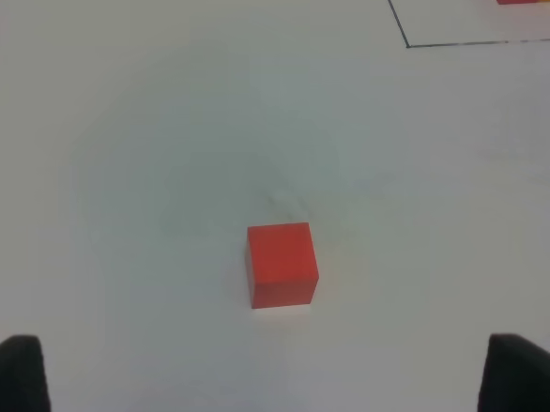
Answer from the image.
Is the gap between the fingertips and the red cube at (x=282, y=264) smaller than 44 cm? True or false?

true

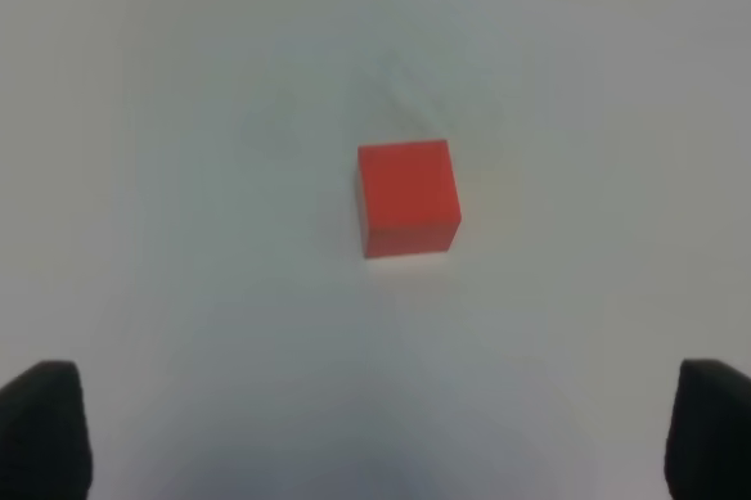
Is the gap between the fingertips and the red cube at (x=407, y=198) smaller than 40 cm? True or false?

true

